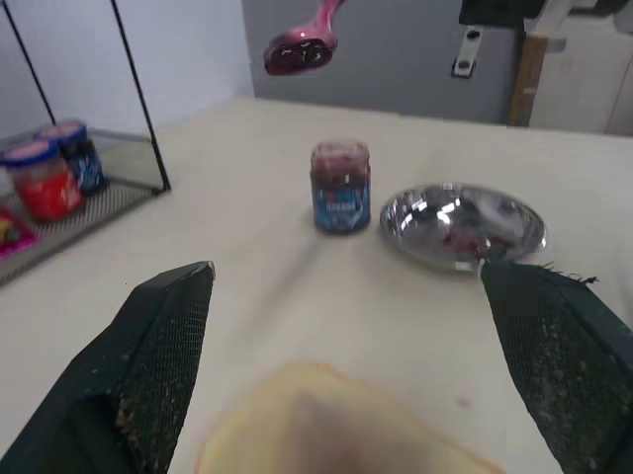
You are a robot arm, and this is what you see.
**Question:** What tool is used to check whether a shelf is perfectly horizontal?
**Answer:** A spirit level

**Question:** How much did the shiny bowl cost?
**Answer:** Can't tell from the photo.

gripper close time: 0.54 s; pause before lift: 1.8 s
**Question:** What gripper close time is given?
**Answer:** The gripper close time is 0.54 s.

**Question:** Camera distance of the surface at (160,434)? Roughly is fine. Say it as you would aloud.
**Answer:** Seven centimetres.

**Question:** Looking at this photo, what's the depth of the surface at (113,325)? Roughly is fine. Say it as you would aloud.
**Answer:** Seven centimetres.

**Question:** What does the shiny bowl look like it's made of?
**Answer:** Metal

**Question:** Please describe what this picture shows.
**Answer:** Two dark gripper fingers frame a pale tabletop with a round, flat piece of what looks like bread, a jar, a shiny bowl, a pink spoon held above, and a rack of containers on the left.

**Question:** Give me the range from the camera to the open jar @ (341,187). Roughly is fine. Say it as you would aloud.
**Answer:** Thirty-four centimetres.

